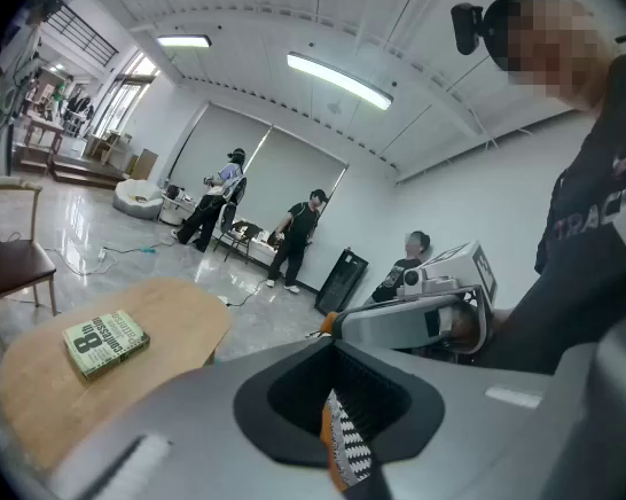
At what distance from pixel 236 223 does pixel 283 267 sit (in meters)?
1.220

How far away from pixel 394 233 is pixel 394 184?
1.243 metres

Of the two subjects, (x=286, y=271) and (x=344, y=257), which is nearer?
(x=344, y=257)

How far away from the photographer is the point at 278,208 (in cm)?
335.4

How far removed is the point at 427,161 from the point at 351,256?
1999 millimetres

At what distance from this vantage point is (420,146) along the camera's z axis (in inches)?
84.92

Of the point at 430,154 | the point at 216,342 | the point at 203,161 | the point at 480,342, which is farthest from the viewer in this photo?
the point at 203,161

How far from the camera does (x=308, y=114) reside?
283.4 centimetres

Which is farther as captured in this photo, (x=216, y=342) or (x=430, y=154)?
(x=430, y=154)

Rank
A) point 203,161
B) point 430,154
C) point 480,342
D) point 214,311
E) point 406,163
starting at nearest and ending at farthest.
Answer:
point 480,342
point 214,311
point 430,154
point 406,163
point 203,161

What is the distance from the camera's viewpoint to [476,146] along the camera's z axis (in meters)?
1.323

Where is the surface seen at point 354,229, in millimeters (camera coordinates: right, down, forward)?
(810, -396, 3291)

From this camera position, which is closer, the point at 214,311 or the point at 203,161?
the point at 214,311

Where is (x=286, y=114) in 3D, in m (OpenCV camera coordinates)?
(-0.592, -2.727, 2.992)

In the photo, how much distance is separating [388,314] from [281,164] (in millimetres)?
3658

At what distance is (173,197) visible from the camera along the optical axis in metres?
2.634

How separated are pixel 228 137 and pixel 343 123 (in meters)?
2.334

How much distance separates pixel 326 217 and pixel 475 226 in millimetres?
2424

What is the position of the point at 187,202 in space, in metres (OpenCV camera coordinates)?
(-2.496, -0.944, 3.038)

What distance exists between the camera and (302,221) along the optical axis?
8.723 feet

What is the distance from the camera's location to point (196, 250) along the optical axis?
2522mm

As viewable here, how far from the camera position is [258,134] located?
3150 millimetres

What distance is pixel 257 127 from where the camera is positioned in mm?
3127
